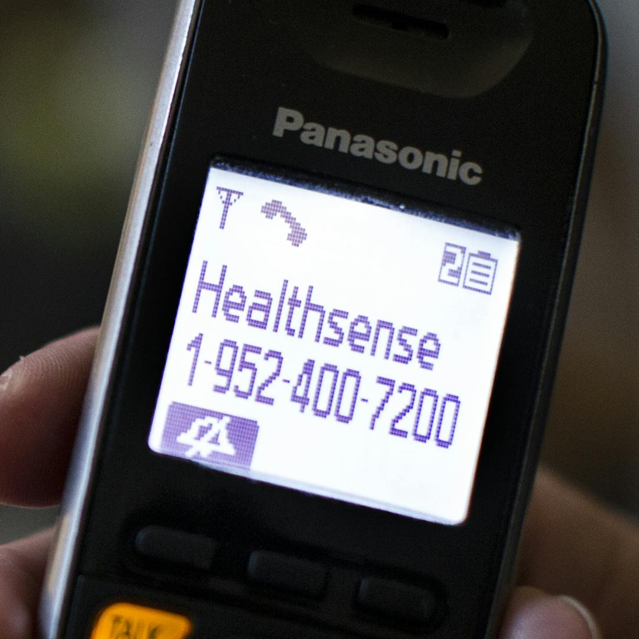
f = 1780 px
The lcd display screen located at (334,345) has a depth from the camera of 203 millimeters.
In this image, the depth of the panasonic logo text located at (375,149) is roughly 206 millimeters.
The camera sees pixel (234,48) at a depth of 205 millimeters.
